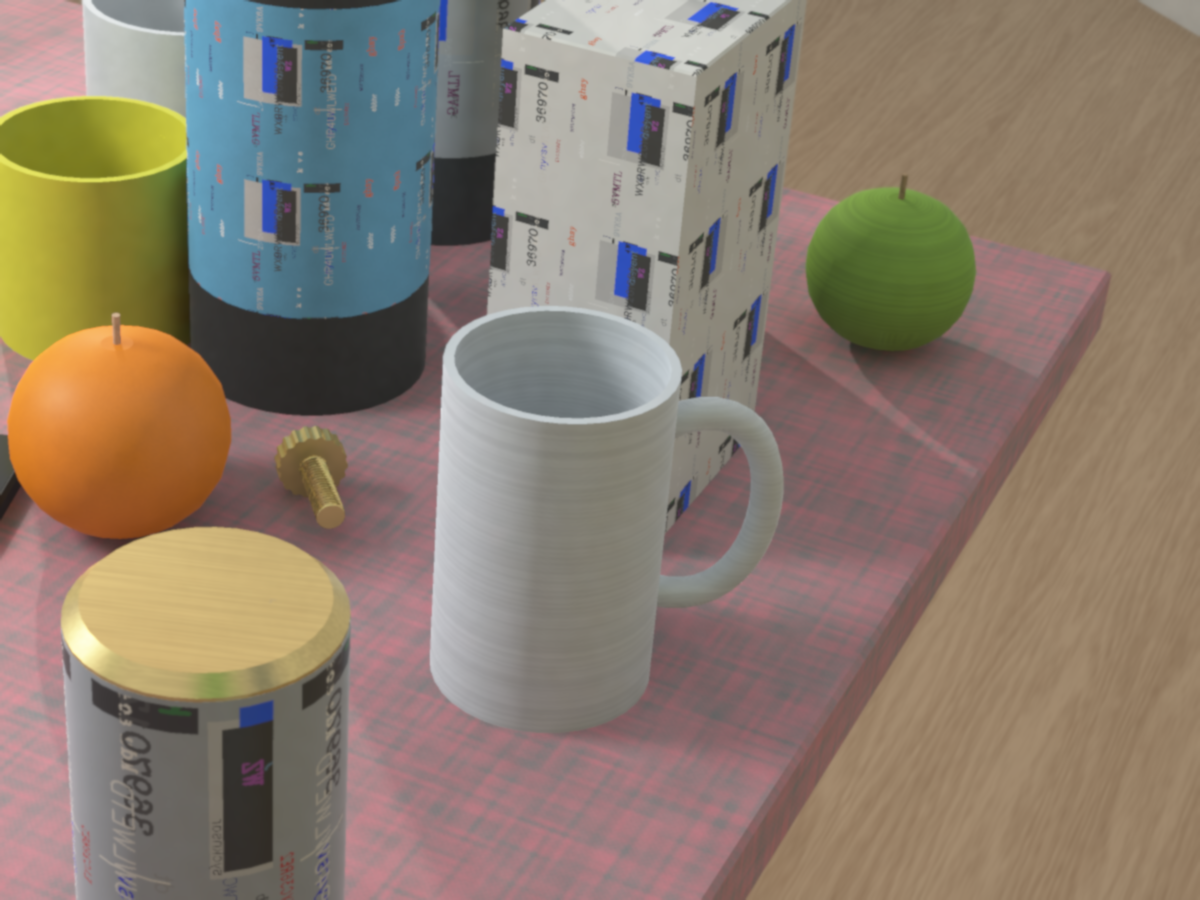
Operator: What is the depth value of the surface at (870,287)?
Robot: 88.5 cm.
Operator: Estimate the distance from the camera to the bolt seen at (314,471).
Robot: 78.3 cm.
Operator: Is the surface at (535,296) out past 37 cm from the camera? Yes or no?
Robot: Yes.
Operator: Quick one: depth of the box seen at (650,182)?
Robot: 71.8 cm.
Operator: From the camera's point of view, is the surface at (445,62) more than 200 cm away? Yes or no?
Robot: No.
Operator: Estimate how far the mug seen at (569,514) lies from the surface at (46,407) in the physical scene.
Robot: 18.4 cm.
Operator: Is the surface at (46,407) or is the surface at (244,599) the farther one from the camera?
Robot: The surface at (46,407).
